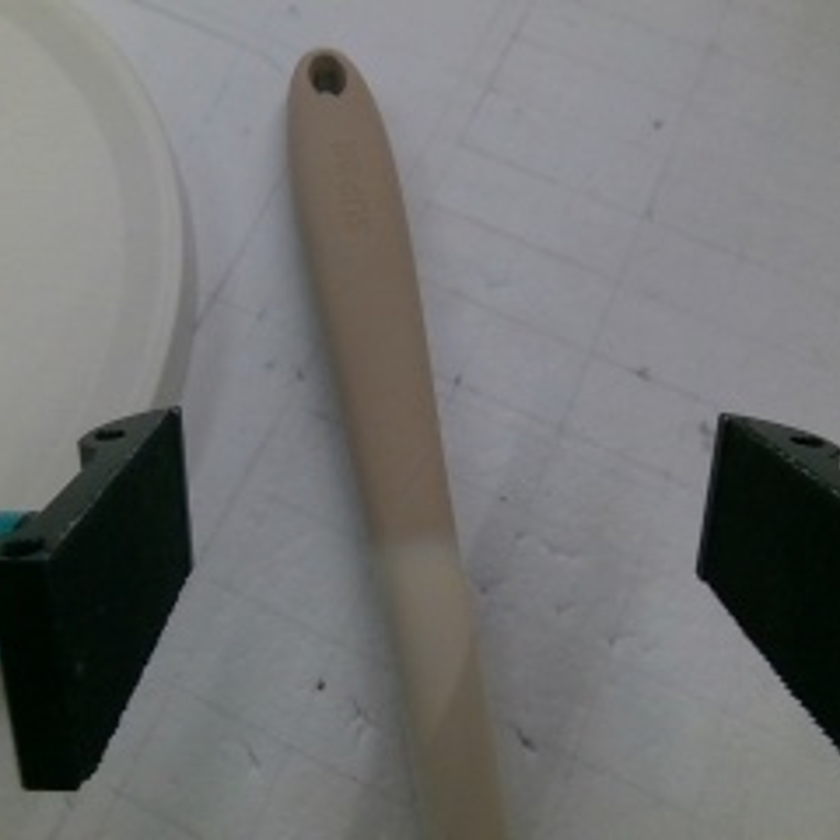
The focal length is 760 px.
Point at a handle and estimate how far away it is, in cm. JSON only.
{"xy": [379, 330], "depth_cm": 14.8}
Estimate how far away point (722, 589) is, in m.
0.10
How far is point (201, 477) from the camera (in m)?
0.15
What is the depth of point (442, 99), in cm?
19.0
